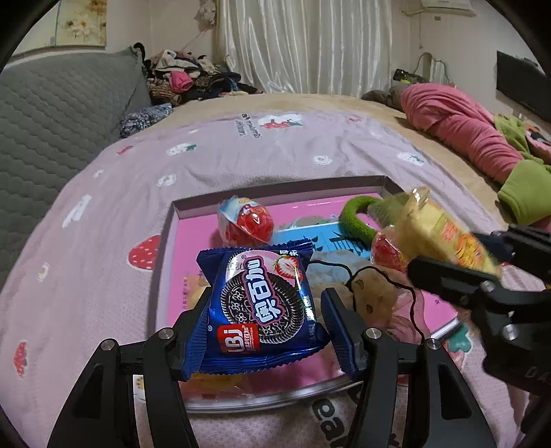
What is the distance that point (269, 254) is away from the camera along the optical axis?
0.112m

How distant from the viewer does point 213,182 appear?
12.15 inches

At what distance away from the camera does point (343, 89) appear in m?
2.065

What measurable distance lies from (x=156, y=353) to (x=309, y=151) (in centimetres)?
39.9

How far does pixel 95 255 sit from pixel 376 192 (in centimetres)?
41.5

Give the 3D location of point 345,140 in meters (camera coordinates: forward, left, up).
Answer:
(0.426, -0.165, 0.217)

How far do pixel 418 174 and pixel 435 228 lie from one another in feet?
1.111

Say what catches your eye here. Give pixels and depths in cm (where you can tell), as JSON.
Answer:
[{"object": "green ring", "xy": [354, 220]}, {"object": "black cord", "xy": [412, 305]}, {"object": "lilac strawberry-print blanket", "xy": [103, 241], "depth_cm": 23.3}, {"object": "blue cookie packet", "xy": [262, 303], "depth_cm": 9.8}, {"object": "shallow pink tray", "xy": [275, 187], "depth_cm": 26.7}, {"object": "red egg-shaped sweet", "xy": [246, 220], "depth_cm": 18.8}]

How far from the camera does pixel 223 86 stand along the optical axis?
136.8 centimetres

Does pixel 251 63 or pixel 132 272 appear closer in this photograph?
pixel 132 272

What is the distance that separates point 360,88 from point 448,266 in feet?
9.741

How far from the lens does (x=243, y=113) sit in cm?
73.0

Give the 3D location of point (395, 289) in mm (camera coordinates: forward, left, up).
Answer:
(127, -85, -37)

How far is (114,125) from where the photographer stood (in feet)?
2.277

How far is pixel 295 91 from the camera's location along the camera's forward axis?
1.958 metres

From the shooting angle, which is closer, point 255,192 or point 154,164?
point 255,192

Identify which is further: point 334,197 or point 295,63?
point 295,63

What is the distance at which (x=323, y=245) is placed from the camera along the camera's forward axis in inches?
8.89
